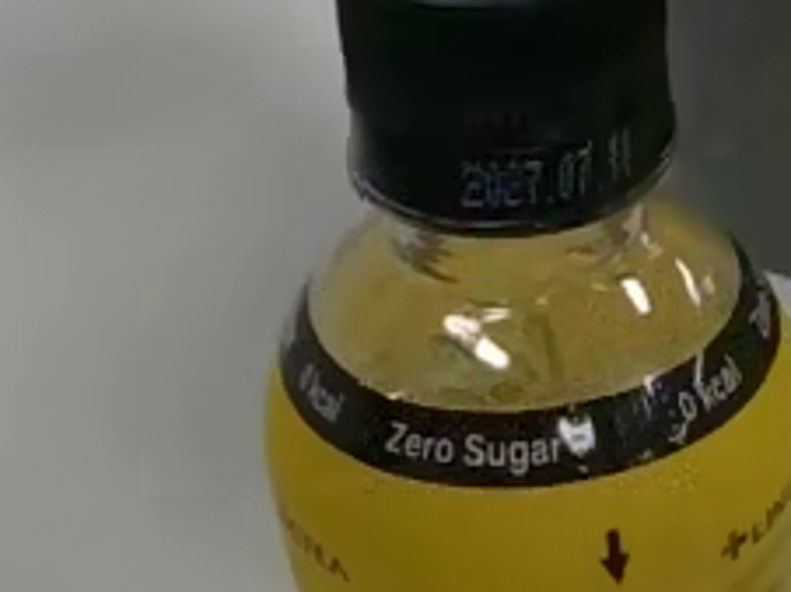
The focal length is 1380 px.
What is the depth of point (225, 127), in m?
0.529
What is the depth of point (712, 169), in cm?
42.9
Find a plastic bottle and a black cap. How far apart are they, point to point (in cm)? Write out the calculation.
Plastic bottle: pixel (540, 488), depth: about 13.2 cm
Black cap: pixel (477, 57), depth: about 11.7 cm
Offset across the image: about 3.8 cm
Depth offset = 13.2 - 11.7 = 1.5 cm
Total distance = sqrt(offset across the image^2 + depth offset^2) = sqrt(3.8^2 + 1.5^2) = 4.1 cm
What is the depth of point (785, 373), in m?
0.147
